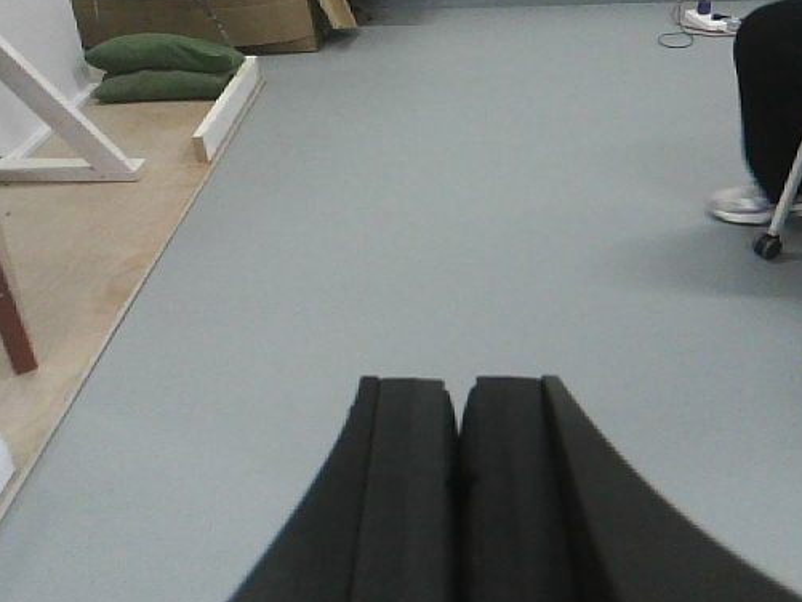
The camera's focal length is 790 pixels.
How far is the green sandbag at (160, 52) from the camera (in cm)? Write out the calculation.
Actual span ≈ 46.8 cm
Edge pixels: (87, 52), (239, 52)
Span in the image = 239 − 87 = 152 px
Distance from the camera = focal length × actual span / span in the image = 790 × 46.8 / 152 = 243.2 cm
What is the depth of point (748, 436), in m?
1.325
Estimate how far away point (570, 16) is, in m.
3.348
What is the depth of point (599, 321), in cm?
159.1
